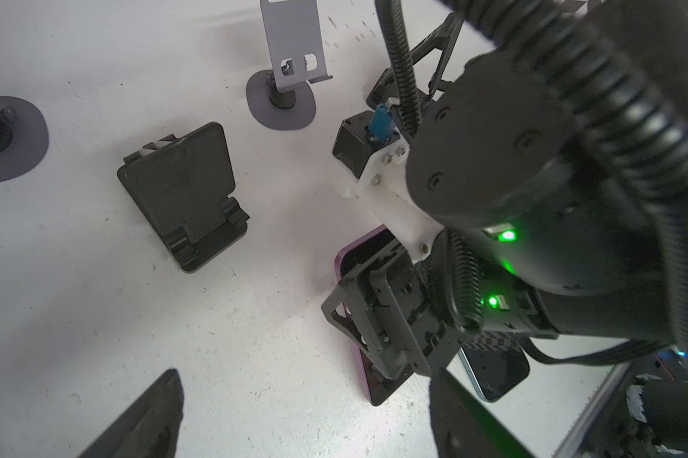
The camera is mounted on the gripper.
Does the black folding phone stand seen at (177, 177) come after or before the image centre in a left-to-right scan?
Answer: Before.
If I poke the grey stand seen at (16, 151) on its right side, will it slide toward the centre of the photo?
Answer: No.
